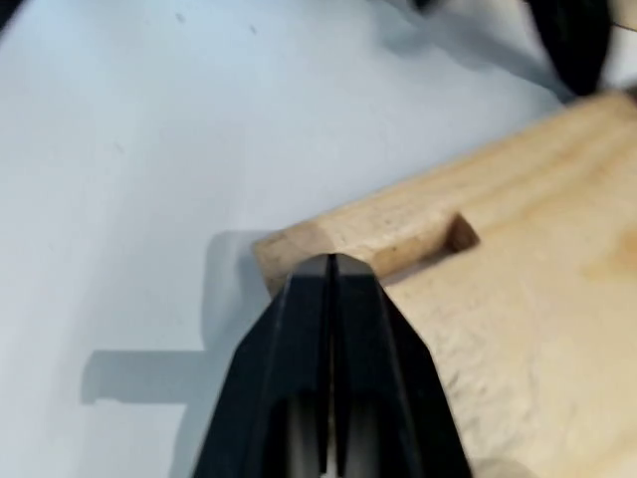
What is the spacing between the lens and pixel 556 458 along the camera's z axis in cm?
7.9

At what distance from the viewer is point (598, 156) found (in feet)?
0.389

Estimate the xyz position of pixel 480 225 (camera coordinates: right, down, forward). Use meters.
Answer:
(0.057, -0.011, 0.109)

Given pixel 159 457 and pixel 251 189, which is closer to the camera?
pixel 159 457

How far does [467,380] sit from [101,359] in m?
0.122

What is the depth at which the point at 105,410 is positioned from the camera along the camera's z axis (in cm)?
9.8

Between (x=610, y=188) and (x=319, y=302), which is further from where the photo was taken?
(x=610, y=188)

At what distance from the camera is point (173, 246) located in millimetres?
123

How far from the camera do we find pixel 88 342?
0.111m

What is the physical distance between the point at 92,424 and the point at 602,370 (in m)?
0.159

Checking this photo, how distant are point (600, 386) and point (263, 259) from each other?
10.9 centimetres

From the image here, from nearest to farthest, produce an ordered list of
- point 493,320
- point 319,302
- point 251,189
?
point 319,302 < point 493,320 < point 251,189

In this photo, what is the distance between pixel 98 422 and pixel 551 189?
0.177m

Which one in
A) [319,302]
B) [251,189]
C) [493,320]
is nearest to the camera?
[319,302]

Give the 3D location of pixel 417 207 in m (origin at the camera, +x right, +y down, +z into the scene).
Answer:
(0.036, -0.018, 0.113)

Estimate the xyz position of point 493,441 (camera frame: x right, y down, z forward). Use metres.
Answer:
(0.045, 0.049, 0.080)

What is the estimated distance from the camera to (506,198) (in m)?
0.113

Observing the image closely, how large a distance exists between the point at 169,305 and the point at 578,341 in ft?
0.450

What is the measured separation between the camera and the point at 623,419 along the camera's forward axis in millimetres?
84

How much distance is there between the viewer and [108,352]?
0.109 metres

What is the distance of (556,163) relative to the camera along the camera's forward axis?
0.118 metres

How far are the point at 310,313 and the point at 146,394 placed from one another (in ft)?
0.238

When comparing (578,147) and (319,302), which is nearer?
(319,302)
